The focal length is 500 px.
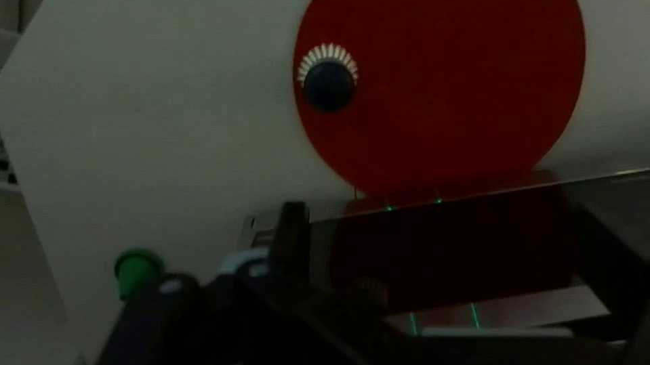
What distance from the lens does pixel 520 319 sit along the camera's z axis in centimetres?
44.8

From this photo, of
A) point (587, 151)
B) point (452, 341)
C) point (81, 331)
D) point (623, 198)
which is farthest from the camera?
point (81, 331)

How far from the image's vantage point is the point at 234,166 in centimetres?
68.0

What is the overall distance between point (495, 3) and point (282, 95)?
0.935 ft

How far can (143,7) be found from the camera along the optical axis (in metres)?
0.59

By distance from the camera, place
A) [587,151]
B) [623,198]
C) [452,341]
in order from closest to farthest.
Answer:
[452,341] → [623,198] → [587,151]

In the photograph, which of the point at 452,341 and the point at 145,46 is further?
the point at 145,46

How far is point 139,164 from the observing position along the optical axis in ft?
2.23

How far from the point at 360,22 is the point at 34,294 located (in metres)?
0.72

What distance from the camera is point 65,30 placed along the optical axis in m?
0.61

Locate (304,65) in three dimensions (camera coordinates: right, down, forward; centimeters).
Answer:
(-2.4, -14.3, 60.0)

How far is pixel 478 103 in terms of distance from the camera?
0.64m

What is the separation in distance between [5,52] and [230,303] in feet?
3.23

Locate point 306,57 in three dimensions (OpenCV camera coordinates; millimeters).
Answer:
(-23, -154, 607)

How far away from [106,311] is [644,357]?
820 mm

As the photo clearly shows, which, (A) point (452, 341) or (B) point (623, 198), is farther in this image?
(B) point (623, 198)

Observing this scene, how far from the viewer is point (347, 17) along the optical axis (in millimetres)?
593

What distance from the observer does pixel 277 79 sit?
2.061 ft

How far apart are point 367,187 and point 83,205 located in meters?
0.39

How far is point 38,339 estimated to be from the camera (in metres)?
0.83

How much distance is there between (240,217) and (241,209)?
0.01 meters

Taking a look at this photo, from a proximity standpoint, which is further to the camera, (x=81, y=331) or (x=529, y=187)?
(x=81, y=331)

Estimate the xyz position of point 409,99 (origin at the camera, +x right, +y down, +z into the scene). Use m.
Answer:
(0.109, -0.107, 0.634)
